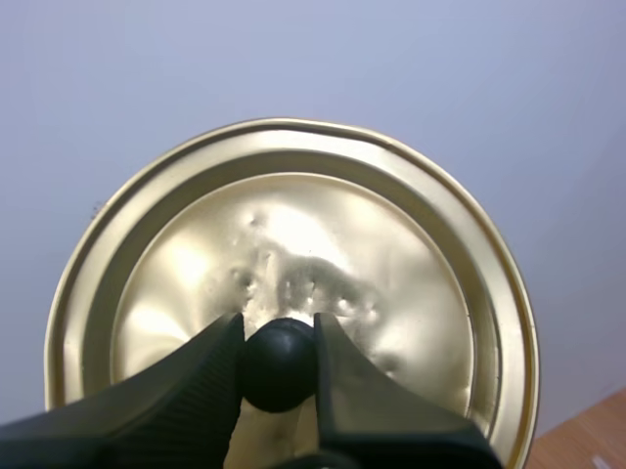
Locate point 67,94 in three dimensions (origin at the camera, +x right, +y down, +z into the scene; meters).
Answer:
(-0.159, -0.087, 0.238)

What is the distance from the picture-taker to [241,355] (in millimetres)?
118

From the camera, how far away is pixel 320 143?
0.146 meters

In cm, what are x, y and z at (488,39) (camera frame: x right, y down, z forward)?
(14.0, -16.0, 31.2)

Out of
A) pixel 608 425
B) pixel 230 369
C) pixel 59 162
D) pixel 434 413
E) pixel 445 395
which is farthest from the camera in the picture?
pixel 608 425

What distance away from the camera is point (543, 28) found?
323 mm

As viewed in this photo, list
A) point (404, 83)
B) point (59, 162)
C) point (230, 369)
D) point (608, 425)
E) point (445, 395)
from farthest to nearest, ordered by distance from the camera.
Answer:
point (608, 425) → point (404, 83) → point (59, 162) → point (445, 395) → point (230, 369)

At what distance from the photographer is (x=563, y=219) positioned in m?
0.430

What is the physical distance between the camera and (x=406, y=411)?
0.202 feet

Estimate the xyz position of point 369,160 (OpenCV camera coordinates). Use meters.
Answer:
(0.019, -0.027, 0.144)

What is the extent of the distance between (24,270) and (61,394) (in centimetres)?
18.3

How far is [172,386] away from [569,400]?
668 millimetres

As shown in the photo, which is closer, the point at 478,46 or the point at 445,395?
the point at 445,395

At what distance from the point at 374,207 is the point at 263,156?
0.048 m

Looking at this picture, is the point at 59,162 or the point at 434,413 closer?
the point at 434,413

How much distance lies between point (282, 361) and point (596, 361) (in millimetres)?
664

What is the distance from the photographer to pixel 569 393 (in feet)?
1.865

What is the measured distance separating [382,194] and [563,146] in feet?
1.093

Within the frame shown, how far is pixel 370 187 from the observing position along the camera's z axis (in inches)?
5.93

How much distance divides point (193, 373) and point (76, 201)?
23.8cm

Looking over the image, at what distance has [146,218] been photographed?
0.482 ft

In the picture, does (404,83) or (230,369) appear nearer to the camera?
(230,369)

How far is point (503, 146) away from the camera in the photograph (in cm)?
36.0
